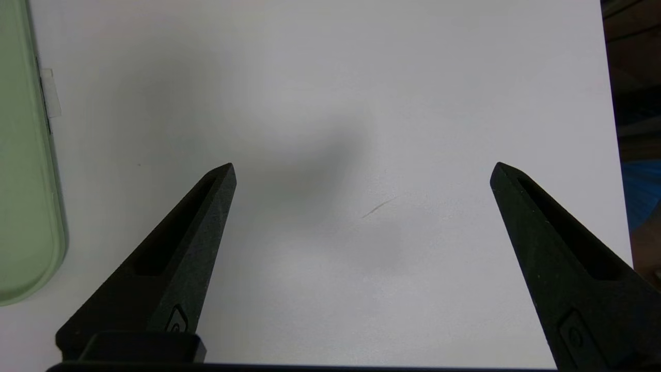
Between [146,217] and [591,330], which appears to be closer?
[591,330]

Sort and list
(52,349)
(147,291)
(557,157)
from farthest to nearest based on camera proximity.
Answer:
(557,157) → (52,349) → (147,291)

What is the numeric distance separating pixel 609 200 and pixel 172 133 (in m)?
0.327

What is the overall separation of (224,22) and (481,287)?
0.854 ft

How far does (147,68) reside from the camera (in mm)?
219

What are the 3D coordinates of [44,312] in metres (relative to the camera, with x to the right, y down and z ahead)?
(-0.182, 0.078, 0.209)

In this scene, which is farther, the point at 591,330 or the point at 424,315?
the point at 424,315

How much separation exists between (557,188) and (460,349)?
14.1 cm

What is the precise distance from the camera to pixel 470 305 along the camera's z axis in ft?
0.797

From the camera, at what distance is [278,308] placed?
0.744 ft

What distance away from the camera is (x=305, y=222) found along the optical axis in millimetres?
230

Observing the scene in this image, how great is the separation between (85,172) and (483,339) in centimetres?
29.7

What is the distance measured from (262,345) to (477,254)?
165 millimetres

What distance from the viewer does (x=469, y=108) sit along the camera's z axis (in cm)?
24.6

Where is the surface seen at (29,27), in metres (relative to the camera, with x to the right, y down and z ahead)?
(-0.191, -0.101, 0.209)

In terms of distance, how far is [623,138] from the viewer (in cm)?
99.0

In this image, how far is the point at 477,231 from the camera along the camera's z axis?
0.803 feet

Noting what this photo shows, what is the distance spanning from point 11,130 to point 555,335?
291 mm

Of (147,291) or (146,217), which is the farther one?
(146,217)

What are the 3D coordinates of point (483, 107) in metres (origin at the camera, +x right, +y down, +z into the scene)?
(0.111, -0.060, 0.247)

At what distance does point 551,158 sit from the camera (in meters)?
0.253

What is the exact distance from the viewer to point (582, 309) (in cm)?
7.0

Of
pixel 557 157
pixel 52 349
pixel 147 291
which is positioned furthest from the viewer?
pixel 557 157
